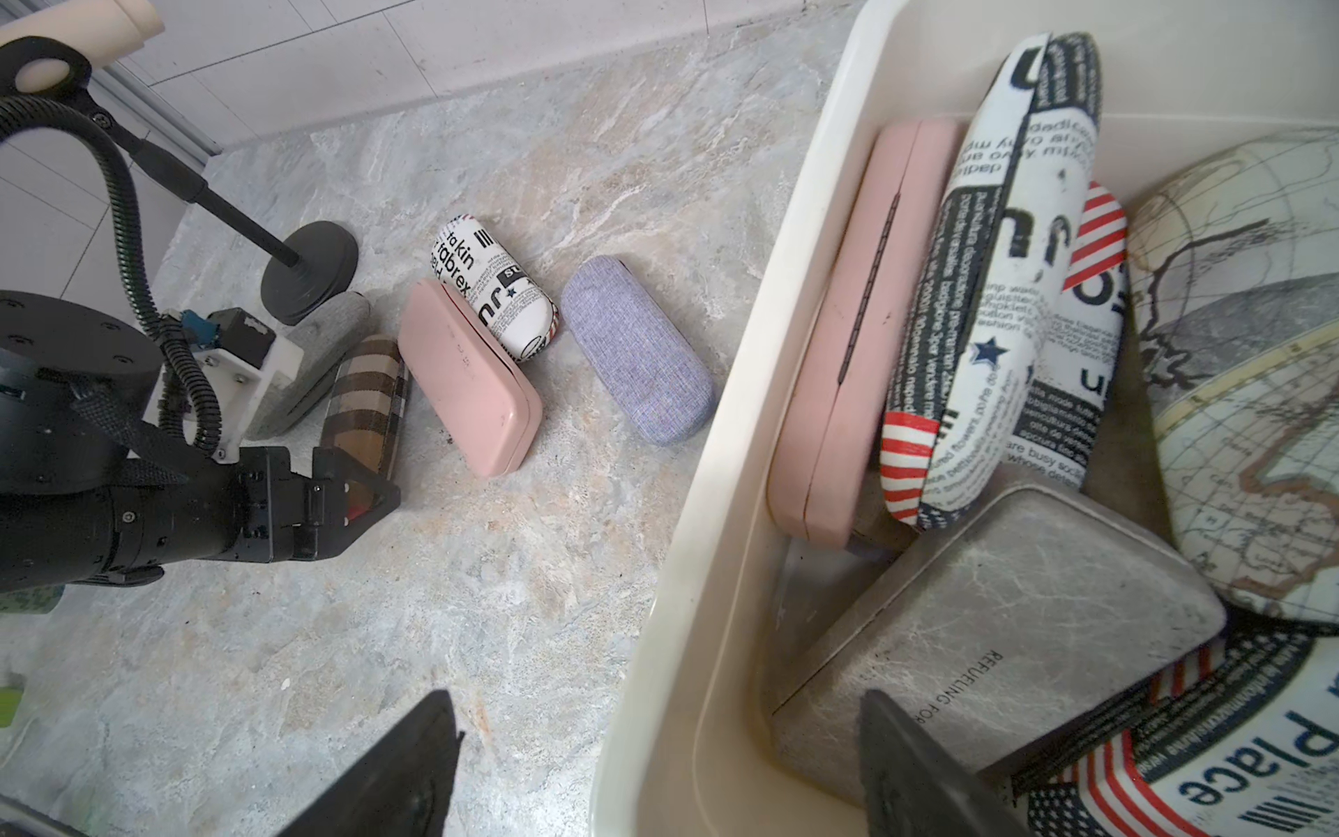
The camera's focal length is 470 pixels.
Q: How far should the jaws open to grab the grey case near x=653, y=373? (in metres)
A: 0.062 metres
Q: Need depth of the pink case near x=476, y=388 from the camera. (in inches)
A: 13.6 inches
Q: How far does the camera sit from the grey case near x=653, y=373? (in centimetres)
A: 32.0 centimetres
